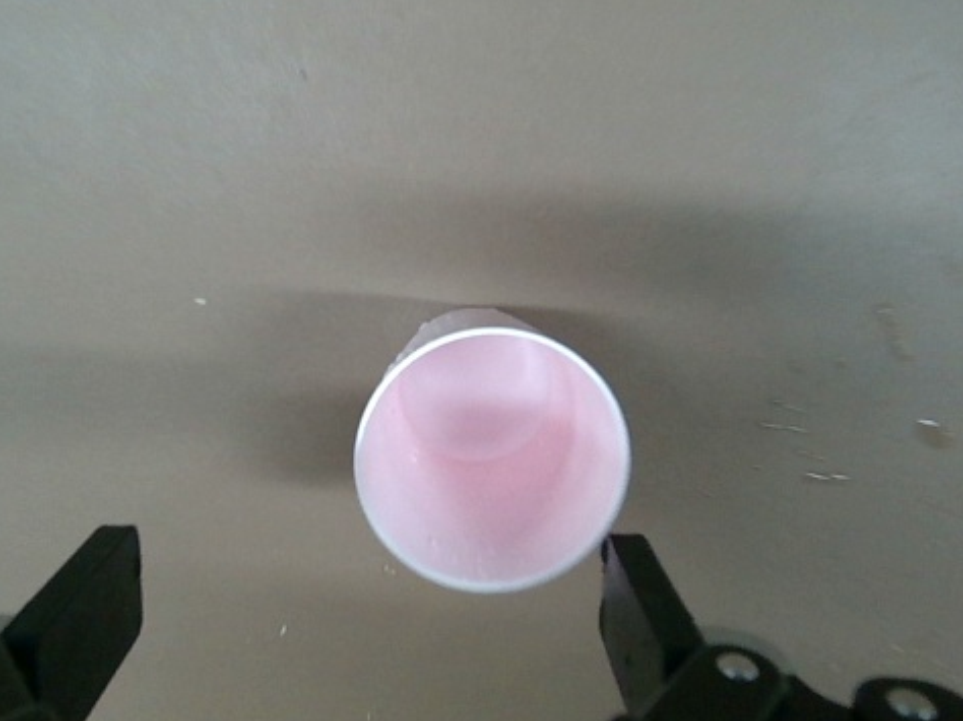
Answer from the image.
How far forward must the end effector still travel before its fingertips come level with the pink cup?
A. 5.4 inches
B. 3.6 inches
A
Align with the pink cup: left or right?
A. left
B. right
B
